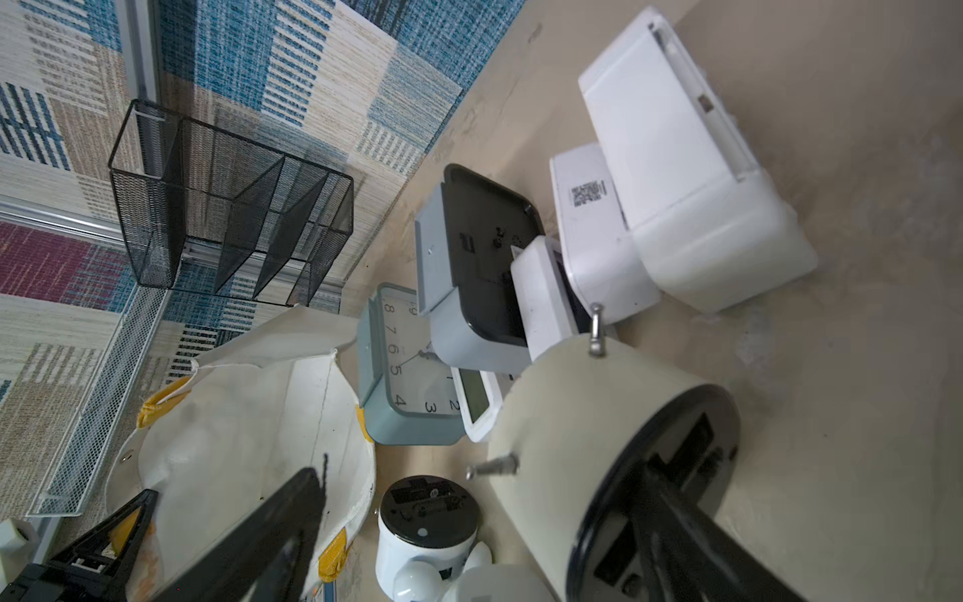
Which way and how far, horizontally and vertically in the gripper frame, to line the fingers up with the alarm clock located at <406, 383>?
Move 2.5 inches left and 4.2 inches down.
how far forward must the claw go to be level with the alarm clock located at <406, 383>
The alarm clock located at <406, 383>: 6.7 inches.
